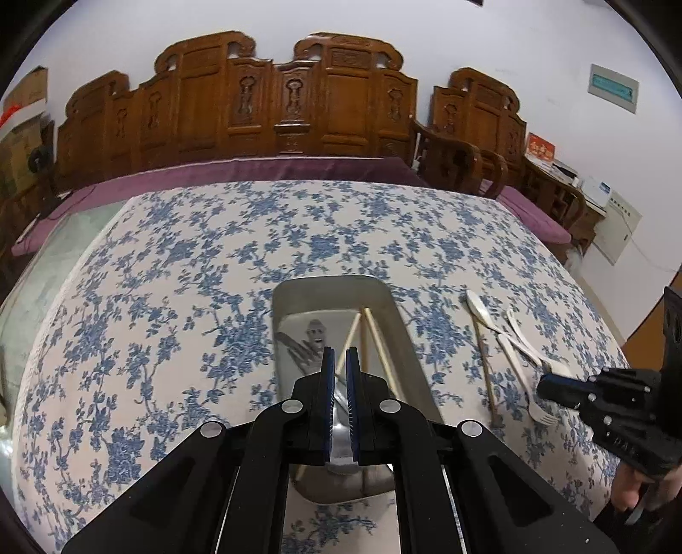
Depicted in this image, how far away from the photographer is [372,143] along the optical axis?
3.667 feet

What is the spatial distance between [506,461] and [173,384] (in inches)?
10.95

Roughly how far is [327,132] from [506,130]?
108.7 cm

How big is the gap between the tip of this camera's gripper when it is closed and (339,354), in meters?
0.142

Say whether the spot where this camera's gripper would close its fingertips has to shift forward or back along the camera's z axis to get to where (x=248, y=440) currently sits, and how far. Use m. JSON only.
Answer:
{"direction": "back", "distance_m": 0.067}

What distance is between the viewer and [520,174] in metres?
1.254

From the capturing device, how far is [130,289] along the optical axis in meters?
0.293

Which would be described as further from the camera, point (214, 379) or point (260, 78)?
point (260, 78)

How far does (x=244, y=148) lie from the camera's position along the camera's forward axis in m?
1.024

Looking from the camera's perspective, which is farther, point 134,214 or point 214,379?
point 134,214

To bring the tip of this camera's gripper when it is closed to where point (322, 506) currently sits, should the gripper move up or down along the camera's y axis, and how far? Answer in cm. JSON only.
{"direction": "down", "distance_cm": 14.2}

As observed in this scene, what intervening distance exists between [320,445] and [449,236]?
493 millimetres

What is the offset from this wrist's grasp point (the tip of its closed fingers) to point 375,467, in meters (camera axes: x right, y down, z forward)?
(0.031, 0.120, 0.059)

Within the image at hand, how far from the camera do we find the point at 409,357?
23.2 centimetres

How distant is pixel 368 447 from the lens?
6.6 cm

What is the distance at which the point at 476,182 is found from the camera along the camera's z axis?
0.724 m

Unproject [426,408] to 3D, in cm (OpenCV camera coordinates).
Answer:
(7.4, 10.1, 19.9)

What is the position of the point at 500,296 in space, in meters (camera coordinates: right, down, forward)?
(0.261, 0.010, 0.371)

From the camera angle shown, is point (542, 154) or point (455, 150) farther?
point (542, 154)

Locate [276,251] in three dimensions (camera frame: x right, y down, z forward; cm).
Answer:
(-9.6, -5.8, 38.2)

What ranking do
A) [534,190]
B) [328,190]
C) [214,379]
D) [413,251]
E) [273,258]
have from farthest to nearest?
[534,190] > [328,190] > [413,251] > [273,258] > [214,379]

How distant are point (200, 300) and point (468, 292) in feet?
1.170

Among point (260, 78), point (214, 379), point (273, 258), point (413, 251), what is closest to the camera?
point (214, 379)

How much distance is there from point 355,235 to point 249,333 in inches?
9.78

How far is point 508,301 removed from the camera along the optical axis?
36.5 centimetres

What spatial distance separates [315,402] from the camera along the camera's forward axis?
86mm

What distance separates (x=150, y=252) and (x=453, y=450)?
0.470 metres
